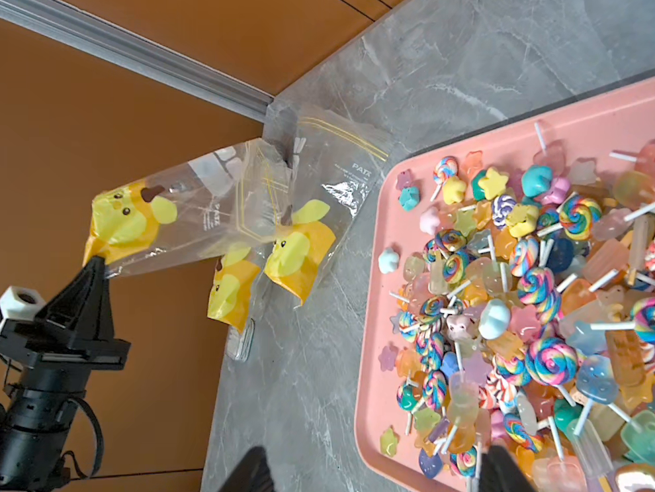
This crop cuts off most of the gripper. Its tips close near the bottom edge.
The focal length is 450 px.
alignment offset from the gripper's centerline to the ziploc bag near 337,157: 4.8 cm left and 8.8 cm down
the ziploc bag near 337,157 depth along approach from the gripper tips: 43.3 cm
